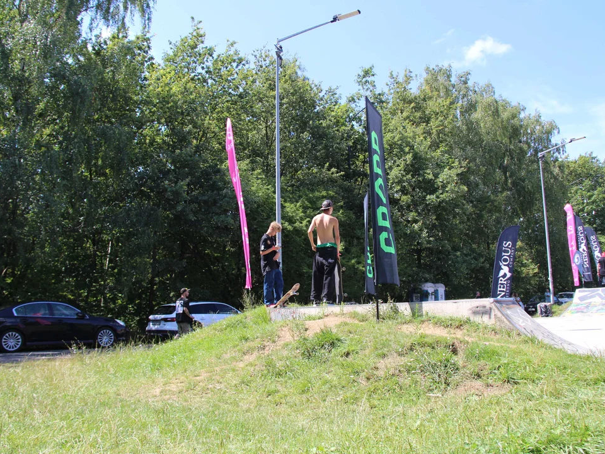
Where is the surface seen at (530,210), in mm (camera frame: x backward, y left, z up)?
(-41568, -18578, 1307)

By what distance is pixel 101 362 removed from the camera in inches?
331

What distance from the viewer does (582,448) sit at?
2.72m

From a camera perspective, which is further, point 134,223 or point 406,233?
point 406,233

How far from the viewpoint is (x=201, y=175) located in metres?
24.2

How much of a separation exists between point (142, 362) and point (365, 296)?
389 cm

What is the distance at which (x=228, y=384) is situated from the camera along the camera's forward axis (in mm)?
6201

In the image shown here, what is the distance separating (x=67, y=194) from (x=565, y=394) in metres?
19.4

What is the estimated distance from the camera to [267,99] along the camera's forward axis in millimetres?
29943

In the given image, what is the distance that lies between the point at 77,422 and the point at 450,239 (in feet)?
102

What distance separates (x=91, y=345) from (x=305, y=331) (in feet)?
37.3

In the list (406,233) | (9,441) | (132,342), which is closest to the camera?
(9,441)

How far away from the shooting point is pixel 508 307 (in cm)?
692

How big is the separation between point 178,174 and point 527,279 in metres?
32.3

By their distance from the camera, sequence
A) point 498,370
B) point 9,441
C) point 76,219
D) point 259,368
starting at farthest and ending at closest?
point 76,219, point 259,368, point 498,370, point 9,441

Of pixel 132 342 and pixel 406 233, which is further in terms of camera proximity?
pixel 406 233

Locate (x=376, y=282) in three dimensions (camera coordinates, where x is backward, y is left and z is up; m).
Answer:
(-7.12, -1.03, -0.77)

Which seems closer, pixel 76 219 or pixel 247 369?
pixel 247 369

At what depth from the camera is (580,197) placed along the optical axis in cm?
6105

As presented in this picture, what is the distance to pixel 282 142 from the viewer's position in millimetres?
30888

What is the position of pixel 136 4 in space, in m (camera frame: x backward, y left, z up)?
(-22.54, 7.26, 9.72)

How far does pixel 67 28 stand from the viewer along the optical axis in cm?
1993

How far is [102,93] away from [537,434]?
22707 mm
